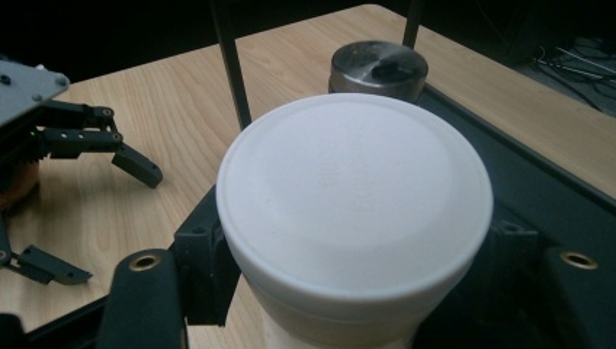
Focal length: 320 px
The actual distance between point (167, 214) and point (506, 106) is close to 0.331m.
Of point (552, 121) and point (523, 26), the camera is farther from point (523, 26).
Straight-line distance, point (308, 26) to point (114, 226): 0.363m.
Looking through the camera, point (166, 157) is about 0.276m away.
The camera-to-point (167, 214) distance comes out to 0.235m.
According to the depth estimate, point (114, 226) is 0.229m from the camera.
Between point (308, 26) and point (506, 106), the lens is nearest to point (506, 106).
